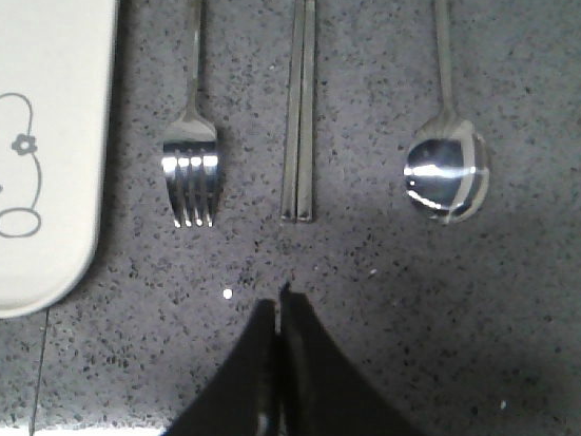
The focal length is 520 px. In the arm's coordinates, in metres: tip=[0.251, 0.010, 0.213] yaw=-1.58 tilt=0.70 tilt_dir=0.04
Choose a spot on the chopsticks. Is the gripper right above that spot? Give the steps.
Chopsticks: pixel (302, 100)
Spot straight below the gripper: (295, 355)
Error right in the image ≈ 0.007 m
Error up in the image ≈ 0.115 m
Image right, in the arm's axes = (cos(yaw), sin(yaw)) = (cos(-1.58), sin(-1.58)) = (-0.009, -1.000)
Image up, in the arm's axes = (-sin(yaw), cos(yaw)) = (1.000, -0.009)
Move = error right × image right + error up × image up = 0.007 × (-0.009, -1.000) + 0.115 × (1.000, -0.009) = (0.115, -0.008) m
Target = tip + move = (0.251, 0.010) + (0.115, -0.008) = (0.366, 0.002) m
Length of the move = √(0.115² + (-0.008)²) = 0.115 m
Lined up (within 0.02 m)? 0.115 ≥ 0.02, so no
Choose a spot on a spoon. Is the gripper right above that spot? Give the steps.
Spoon: pixel (446, 169)
Spot straight below the gripper: (295, 355)
Error right in the image ≈ 0.070 m
Error up in the image ≈ 0.079 m
Image right, in the arm's axes = (cos(yaw), sin(yaw)) = (cos(-1.58), sin(-1.58)) = (-0.009, -1.000)
Image up, in the arm's axes = (-sin(yaw), cos(yaw)) = (1.000, -0.009)
Move = error right × image right + error up × image up = 0.070 × (-0.009, -1.000) + 0.079 × (1.000, -0.009) = (0.078, -0.071) m
Target = tip + move = (0.251, 0.010) + (0.078, -0.071) = (0.329, -0.061) m
Length of the move = √(0.078² + (-0.071)²) = 0.105 m
Lined up (within 0.02 m)? 0.105 ≥ 0.02, so no
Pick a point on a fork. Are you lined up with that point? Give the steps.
Fork: pixel (192, 164)
Spot straight below the gripper: (295, 355)
Error right in the image ≈ -0.043 m
Error up in the image ≈ 0.080 m
Image right, in the arm's axes = (cos(yaw), sin(yaw)) = (cos(-1.58), sin(-1.58)) = (-0.009, -1.000)
Image up, in the arm's axes = (-sin(yaw), cos(yaw)) = (1.000, -0.009)
Move = error right × image right + error up × image up = -0.043 × (-0.009, -1.000) + 0.080 × (1.000, -0.009) = (0.080, 0.042) m
Target = tip + move = (0.251, 0.010) + (0.080, 0.042) = (0.331, 0.052) m
Length of the move = √(0.080² + 0.042²) = 0.090 m
Lined up (within 0.02 m)? 0.090 ≥ 0.02, so no
